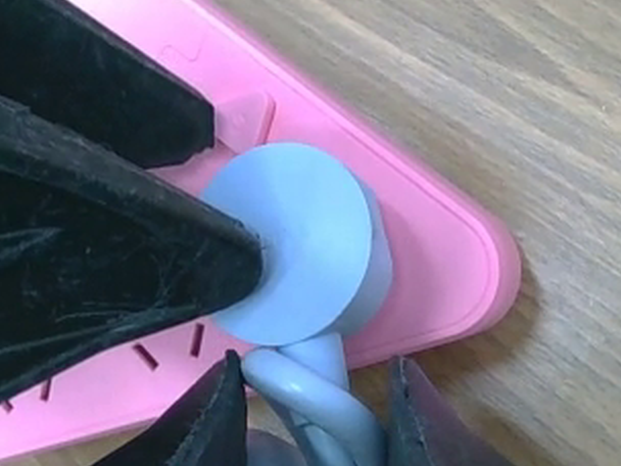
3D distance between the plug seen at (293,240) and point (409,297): 33 mm.
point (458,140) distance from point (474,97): 12 mm.
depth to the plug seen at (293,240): 143 mm.
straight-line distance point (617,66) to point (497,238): 60 mm.
